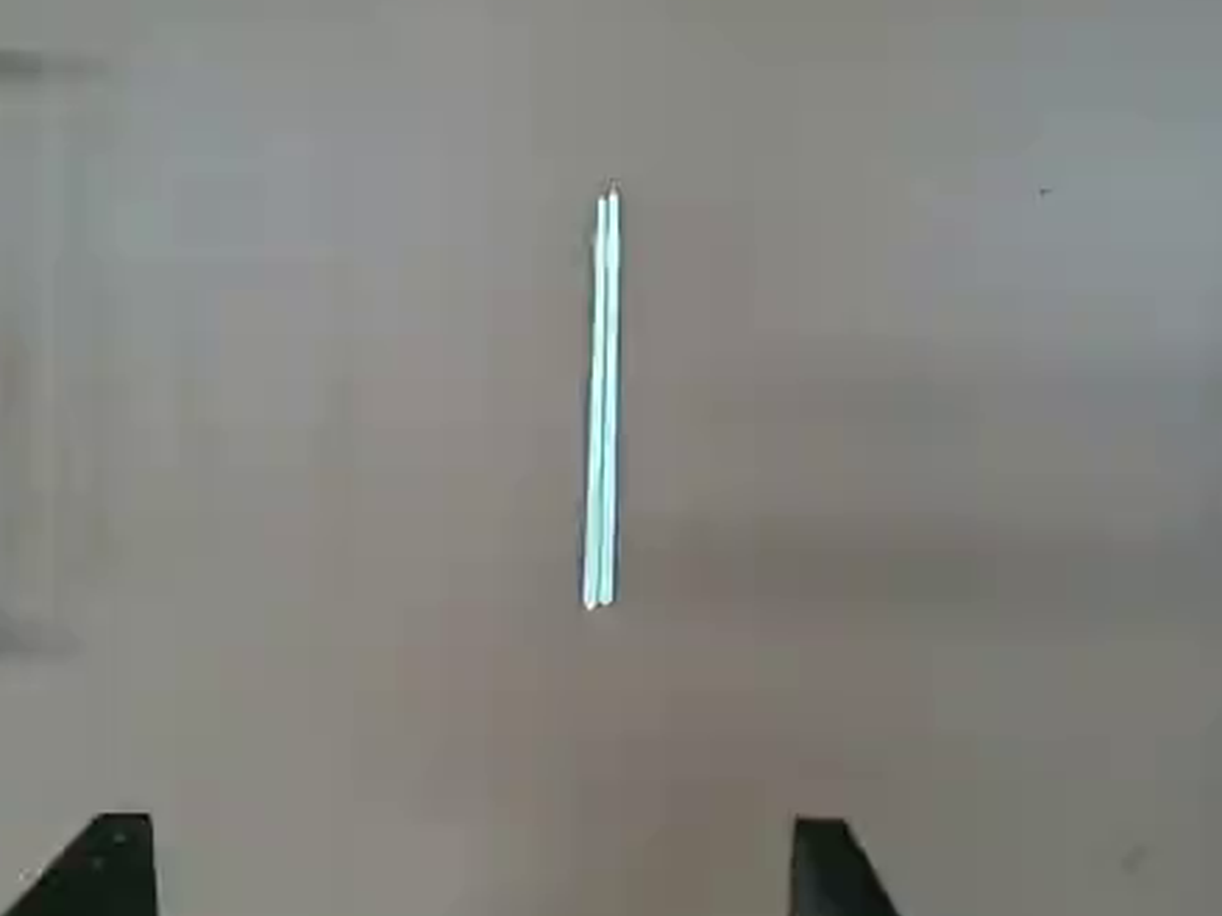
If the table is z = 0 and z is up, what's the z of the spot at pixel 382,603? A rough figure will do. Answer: The spot at pixel 382,603 is 0 millimetres above the table.
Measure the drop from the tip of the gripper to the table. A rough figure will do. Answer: To bring its tips level with the table, the hand must descend 454 millimetres.
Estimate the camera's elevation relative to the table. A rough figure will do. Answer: The camera is 599 millimetres above the table.
